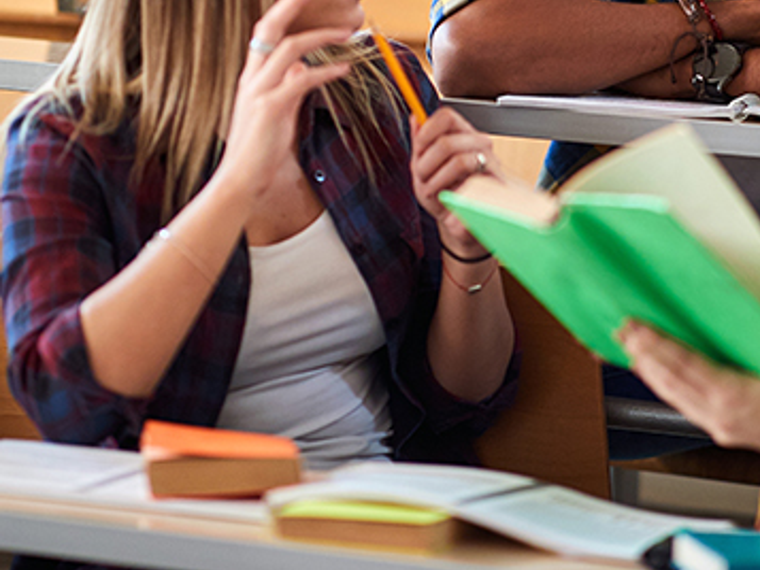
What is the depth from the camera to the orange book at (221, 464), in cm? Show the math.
Opposite edges: (144, 459), (301, 459)
Physical size across the line of sight ≈ 11.6 cm
Size in pixels = 301 − 144 = 157 px
Focal length ≈ 3770 px
Depth = focal length × physical size / size in pixels = 3770 × 11.6 / 157 = 278.5 cm
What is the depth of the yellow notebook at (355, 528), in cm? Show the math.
Opposite edges: (273, 517), (458, 530)
Physical size across the line of sight ≈ 13.5 cm
Size in pixels = √((458 − 273)² + (530 − 517)²) = 185 px
Depth = focal length × physical size / size in pixels = 3770 × 13.5 / 185 = 275.1 cm
